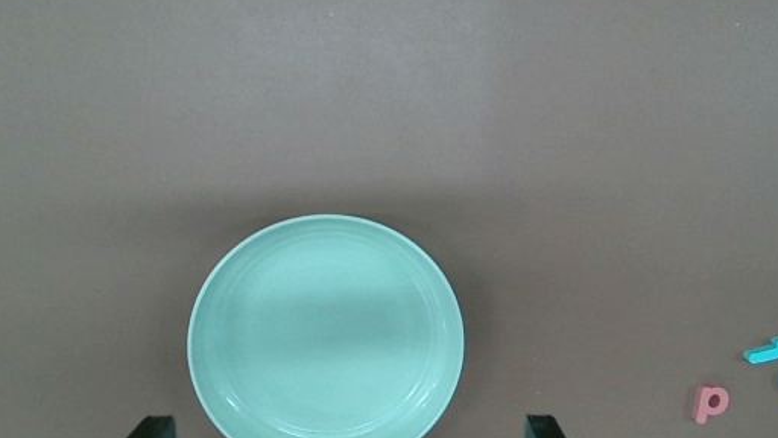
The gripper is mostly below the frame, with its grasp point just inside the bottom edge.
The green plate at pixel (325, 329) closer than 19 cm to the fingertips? No.
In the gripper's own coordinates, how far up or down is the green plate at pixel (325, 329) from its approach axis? Down 5.5 cm.
